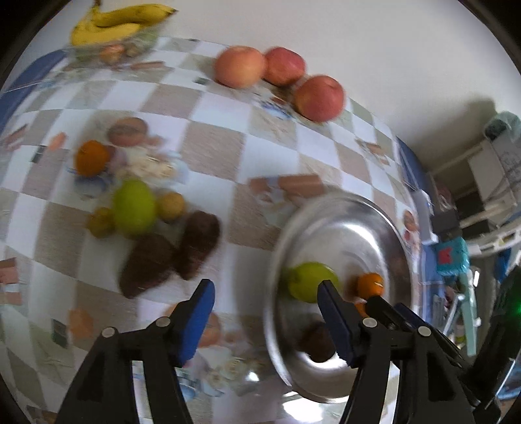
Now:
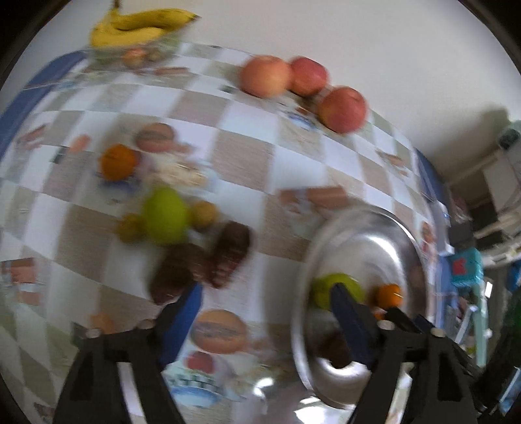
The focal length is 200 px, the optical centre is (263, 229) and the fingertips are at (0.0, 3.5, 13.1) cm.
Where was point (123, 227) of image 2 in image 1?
[93, 221]
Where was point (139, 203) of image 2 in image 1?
[110, 197]
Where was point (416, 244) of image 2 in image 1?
[399, 233]
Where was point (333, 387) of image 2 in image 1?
[314, 381]
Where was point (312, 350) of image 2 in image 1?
[289, 343]
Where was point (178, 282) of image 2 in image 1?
[147, 274]
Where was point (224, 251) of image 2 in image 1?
[191, 241]
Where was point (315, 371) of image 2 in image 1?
[294, 364]
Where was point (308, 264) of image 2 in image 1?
[278, 253]
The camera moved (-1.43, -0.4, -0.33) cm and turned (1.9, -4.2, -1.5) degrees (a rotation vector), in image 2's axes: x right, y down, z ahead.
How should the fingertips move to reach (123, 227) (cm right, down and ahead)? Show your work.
In image 1: (93, 221)
Lens distortion: too large to triangulate
Estimated depth ~ 13.3 cm
Right of the camera ~ -11.4 cm
Down from the camera ~ -0.2 cm
Offset = (right, down, depth) - fingertips = (-11.4, -0.2, 13.3) - (0.0, 3.5, 13.1) = (-11.4, -3.7, 0.2) cm
Between the fingers? no
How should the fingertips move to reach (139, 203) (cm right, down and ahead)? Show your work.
In image 1: (110, 197)
Lens distortion: too large to triangulate
Estimated depth ~ 16.0 cm
Right of the camera ~ -11.6 cm
Down from the camera ~ -2.4 cm
Offset = (right, down, depth) - fingertips = (-11.6, -2.4, 16.0) - (0.0, 3.5, 13.1) = (-11.6, -5.9, 2.9) cm
Between the fingers? no
